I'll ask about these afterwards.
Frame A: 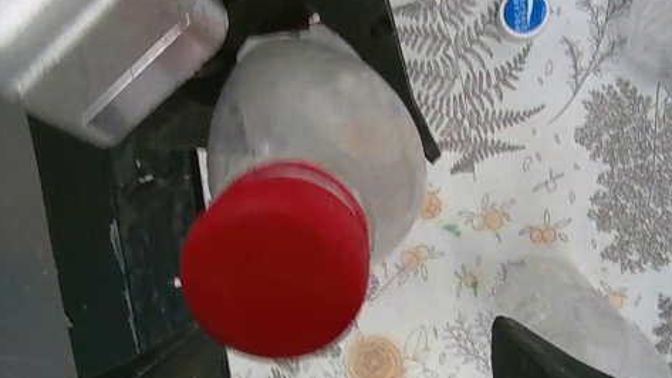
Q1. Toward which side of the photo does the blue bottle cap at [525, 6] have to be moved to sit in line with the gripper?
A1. left

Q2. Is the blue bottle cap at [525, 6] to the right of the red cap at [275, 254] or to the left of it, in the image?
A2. right

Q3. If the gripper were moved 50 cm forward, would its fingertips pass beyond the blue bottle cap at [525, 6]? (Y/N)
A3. Y

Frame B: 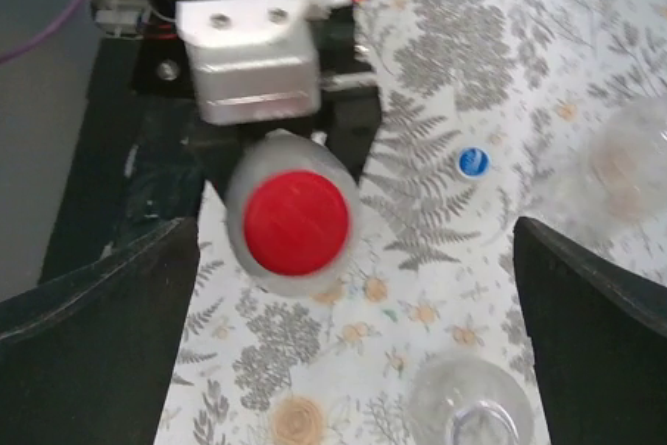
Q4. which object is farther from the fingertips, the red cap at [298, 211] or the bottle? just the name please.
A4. the bottle

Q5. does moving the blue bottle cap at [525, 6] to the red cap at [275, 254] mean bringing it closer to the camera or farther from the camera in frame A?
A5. closer

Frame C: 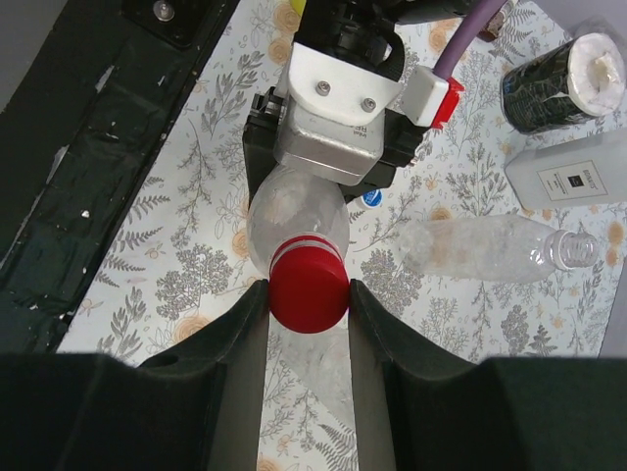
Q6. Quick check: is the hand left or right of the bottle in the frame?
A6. left

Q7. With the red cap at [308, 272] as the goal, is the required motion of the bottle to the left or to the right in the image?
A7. left

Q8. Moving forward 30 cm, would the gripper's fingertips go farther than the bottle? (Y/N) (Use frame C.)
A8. Y

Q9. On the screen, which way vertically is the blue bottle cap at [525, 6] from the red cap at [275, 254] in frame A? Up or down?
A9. up

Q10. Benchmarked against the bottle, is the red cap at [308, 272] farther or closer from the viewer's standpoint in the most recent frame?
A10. closer

